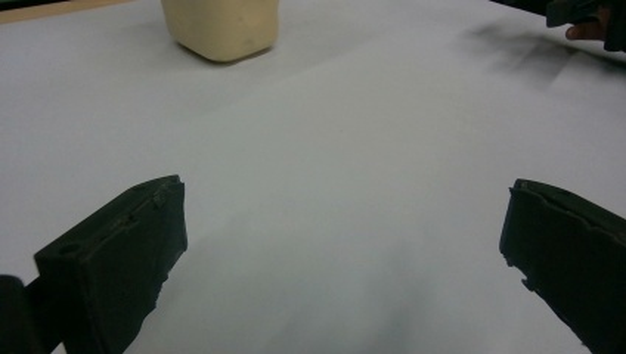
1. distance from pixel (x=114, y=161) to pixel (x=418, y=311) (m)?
That's roughly 0.189 meters.
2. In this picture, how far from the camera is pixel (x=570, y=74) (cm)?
Close to 34.6 centimeters.
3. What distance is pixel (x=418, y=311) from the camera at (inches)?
It's about 5.8 inches away.
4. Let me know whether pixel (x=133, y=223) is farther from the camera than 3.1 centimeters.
Yes
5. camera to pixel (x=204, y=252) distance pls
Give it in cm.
15.7 centimeters.
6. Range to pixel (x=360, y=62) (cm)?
About 31.7 centimeters from the camera.
